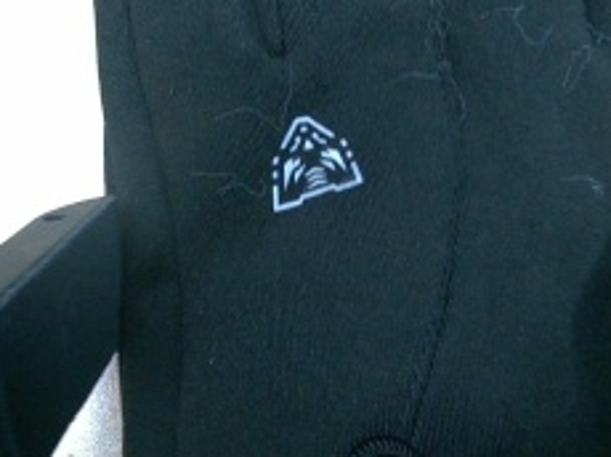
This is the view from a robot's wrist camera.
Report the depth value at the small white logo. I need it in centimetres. 9.9
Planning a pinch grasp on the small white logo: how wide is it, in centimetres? 1.4
